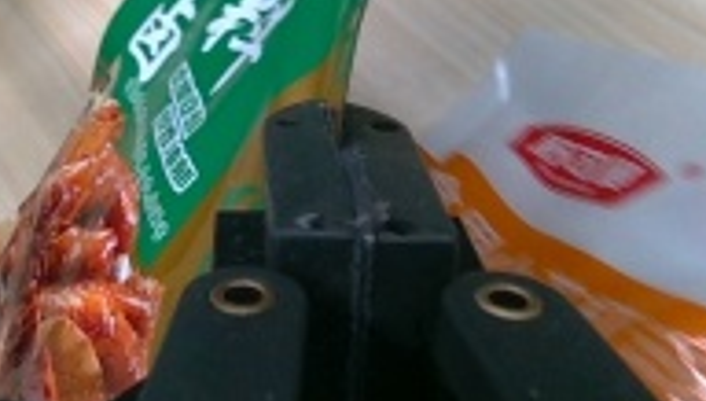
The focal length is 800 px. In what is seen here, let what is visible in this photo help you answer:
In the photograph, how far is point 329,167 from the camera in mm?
92

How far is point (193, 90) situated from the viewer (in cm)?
16.5

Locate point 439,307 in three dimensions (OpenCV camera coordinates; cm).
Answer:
(0.7, 0.9, 7.3)

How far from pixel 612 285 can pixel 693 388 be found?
1.25 inches

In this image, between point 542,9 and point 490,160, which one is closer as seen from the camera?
point 490,160

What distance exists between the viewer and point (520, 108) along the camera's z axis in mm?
257

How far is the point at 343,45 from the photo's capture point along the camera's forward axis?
0.131 meters

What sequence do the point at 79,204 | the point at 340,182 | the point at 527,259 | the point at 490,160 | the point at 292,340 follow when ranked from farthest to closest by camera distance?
the point at 490,160
the point at 527,259
the point at 79,204
the point at 340,182
the point at 292,340

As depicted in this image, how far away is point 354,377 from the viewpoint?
82 millimetres

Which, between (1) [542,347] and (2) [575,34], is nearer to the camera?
(1) [542,347]

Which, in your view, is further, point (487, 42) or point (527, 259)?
point (487, 42)

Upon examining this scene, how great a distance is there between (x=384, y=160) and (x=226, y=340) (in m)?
0.035

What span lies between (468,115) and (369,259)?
7.53 inches

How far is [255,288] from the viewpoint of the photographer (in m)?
0.073

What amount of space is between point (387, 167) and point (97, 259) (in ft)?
0.339

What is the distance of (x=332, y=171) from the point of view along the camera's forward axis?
9.0 cm

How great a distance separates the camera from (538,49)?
0.887ft

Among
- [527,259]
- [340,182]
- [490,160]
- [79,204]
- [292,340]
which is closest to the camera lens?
[292,340]

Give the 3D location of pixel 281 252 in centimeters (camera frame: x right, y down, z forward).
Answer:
(-0.7, 0.5, 7.8)

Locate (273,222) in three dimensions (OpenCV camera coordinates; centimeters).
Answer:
(-0.8, 0.2, 7.9)

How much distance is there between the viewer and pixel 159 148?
0.557 feet

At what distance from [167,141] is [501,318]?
0.372 feet
